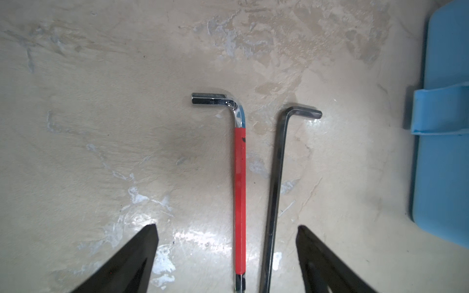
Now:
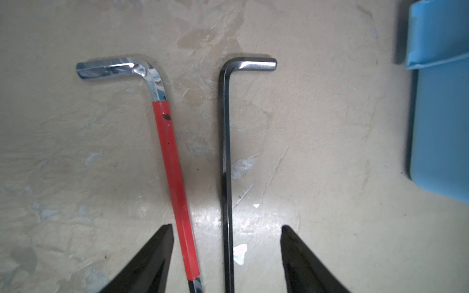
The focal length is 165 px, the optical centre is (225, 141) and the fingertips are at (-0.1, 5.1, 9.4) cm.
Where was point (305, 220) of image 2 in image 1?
[329, 240]
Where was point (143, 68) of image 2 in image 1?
[235, 103]
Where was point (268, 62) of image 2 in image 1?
[316, 112]
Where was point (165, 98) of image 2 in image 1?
[244, 126]
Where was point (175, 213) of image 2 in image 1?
[237, 214]
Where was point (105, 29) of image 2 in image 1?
[210, 72]
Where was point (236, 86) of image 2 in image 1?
[290, 125]
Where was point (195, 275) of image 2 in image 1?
[242, 270]
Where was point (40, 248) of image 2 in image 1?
[127, 225]
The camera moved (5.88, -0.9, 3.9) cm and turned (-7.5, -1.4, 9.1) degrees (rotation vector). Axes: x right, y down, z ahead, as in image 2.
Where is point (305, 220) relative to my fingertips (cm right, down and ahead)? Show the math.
Same point in image 1: (329, 240)
Lens distortion: small
Without the rotation = (329, 240) rotated by (7.5, 1.4, -9.1) degrees = (340, 197)
Shift in x = 340 - 305 = 35 px
Pixels from centre = 340 - 225 = 115 px
Depth = (focal length * move right - pixels from centre * move ahead) / shift = (165 * 5.88 - 115 * 3.9) / 35 = (970.2 - 448.5) / 35 = 521.7 / 35 = 14.9 cm
Right of the camera: about 7.3 cm
Down from the camera: about 6.7 cm
From the fingertips = (right, down, depth) - fingertips = (7.3, 6.7, 14.9) - (-0.1, 5.1, 9.4) = (7.4, 1.6, 5.5) cm
Between the fingers? no
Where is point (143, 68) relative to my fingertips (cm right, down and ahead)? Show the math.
Same point in image 1: (235, 103)
Lens distortion: small
Without the rotation = (235, 103) rotated by (7.5, 1.4, -9.1) degrees = (231, 78)
Shift in x = 231 - 143 = 88 px
Pixels from centre = 231 - 225 = 6 px
Depth = (focal length * move right - pixels from centre * move ahead) / shift = (165 * 5.88 - 6 * 3.9) / 88 = (970.2 - 23.4) / 88 = 946.8 / 88 = 10.8 cm
Right of the camera: about -5.4 cm
Down from the camera: about -4.5 cm
From the fingertips = (right, down, depth) - fingertips = (-5.4, -4.5, 10.8) - (-0.1, 5.1, 9.4) = (-5.3, -9.6, 1.4) cm
Between the fingers? no
